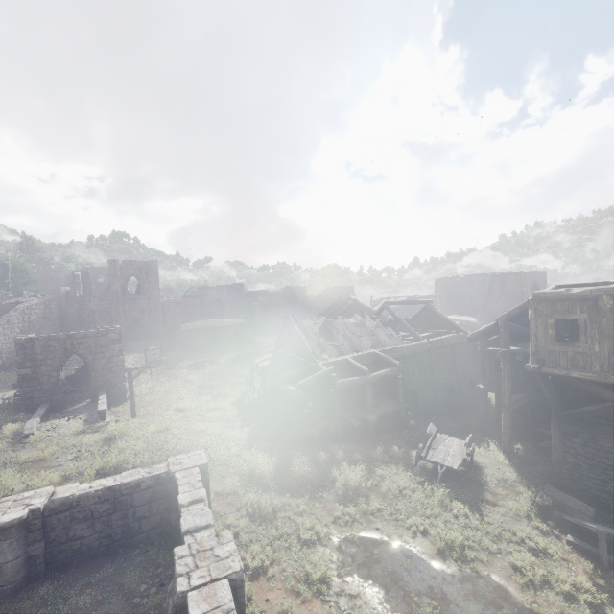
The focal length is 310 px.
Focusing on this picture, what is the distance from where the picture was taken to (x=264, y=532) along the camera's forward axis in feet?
35.2

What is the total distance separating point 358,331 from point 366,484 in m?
12.0

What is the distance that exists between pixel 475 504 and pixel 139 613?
1215cm

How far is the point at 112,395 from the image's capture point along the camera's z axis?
2297 cm

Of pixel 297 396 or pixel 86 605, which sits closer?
pixel 86 605

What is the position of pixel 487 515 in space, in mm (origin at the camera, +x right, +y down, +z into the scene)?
(7023, 8103, 11922)

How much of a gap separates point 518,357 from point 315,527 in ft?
39.0

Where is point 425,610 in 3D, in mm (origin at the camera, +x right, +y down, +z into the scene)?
(3175, 8137, 8227)

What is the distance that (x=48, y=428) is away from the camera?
16.7 metres

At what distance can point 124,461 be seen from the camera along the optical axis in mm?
14234

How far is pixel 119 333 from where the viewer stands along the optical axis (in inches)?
919

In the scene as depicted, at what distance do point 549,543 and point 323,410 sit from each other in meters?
11.8

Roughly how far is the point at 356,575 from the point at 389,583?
975mm

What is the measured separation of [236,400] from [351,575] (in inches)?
662

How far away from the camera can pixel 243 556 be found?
9.80 m

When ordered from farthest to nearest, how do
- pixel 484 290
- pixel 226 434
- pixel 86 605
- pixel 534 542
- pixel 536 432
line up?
pixel 484 290 → pixel 536 432 → pixel 226 434 → pixel 534 542 → pixel 86 605

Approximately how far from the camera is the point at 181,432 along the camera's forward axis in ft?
56.5

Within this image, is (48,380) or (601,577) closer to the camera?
(601,577)

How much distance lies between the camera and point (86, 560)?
31.2 feet

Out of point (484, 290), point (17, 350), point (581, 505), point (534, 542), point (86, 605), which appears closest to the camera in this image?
point (86, 605)

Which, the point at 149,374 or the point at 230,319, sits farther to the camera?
the point at 230,319

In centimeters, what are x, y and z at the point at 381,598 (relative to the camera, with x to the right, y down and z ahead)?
(207, 810, 854)

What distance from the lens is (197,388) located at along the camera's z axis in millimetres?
27250
